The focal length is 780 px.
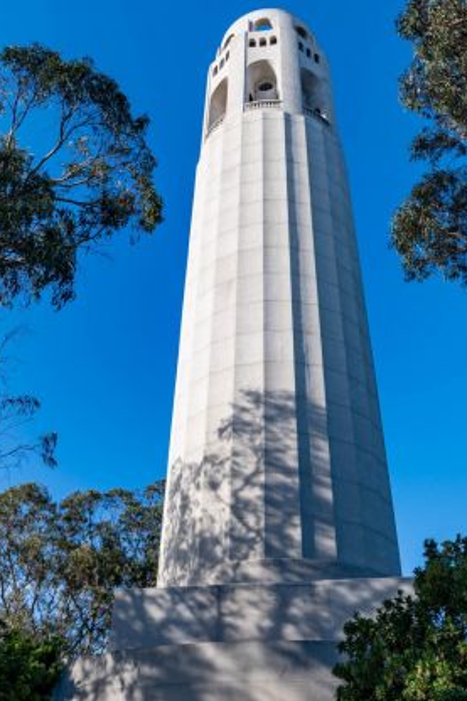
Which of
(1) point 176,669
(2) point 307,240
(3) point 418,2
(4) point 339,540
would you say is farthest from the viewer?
(2) point 307,240

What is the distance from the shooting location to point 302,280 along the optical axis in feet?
88.8

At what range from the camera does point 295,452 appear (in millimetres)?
23699

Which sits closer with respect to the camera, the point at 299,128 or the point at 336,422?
the point at 336,422

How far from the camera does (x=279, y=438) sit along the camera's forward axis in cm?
2397

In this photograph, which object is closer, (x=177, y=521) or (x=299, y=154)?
(x=177, y=521)

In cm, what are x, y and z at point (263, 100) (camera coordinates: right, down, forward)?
(130, -1065, 3268)

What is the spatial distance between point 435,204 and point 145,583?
2524 cm

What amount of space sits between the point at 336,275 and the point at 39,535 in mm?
18940

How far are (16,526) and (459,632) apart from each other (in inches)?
1099

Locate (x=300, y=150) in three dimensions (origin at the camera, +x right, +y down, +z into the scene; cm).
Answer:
(267, -788, 3029)

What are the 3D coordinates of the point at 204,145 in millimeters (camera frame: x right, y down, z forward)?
(-1202, -8740, 32894)

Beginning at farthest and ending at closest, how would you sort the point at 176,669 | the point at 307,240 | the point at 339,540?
1. the point at 307,240
2. the point at 339,540
3. the point at 176,669

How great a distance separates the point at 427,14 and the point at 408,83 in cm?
207

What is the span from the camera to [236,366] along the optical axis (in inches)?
1011

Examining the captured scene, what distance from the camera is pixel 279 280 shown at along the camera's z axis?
2681 cm

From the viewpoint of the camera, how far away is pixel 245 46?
34.6 metres

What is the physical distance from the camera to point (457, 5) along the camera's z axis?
48.1 feet

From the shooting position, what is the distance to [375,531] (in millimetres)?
24050

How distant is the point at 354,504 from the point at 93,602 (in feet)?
58.2

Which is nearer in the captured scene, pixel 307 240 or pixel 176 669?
pixel 176 669

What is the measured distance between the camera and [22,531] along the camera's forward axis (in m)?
36.5

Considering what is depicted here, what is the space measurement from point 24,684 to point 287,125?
22.0 m
